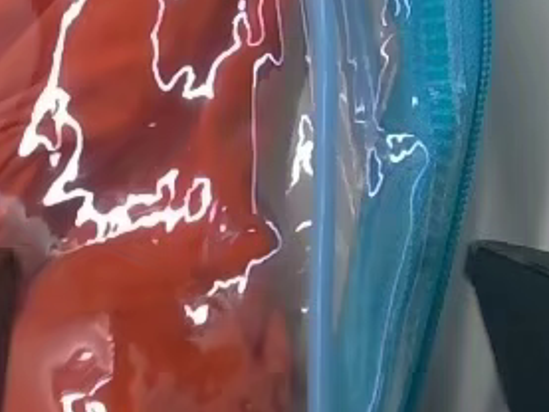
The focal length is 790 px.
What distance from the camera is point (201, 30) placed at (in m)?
0.127

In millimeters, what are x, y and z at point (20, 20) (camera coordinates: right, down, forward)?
(-46, -34, 136)

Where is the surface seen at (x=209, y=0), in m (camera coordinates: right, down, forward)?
(-0.011, -0.033, 0.127)

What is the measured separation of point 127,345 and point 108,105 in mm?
39

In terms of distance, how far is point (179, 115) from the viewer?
0.127 metres

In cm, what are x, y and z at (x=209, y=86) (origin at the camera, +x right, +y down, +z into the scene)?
(-1.1, -1.9, 12.6)

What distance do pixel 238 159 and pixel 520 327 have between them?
50 mm

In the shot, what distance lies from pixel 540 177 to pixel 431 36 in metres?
0.028

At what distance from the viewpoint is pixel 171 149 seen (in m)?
0.127

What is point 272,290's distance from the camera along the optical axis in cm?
11.8

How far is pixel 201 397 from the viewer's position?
0.370 feet

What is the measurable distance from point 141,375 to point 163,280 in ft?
0.048

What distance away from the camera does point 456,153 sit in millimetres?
122

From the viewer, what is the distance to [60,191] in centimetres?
12.6

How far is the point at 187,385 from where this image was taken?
113mm

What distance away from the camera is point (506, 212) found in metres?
0.126
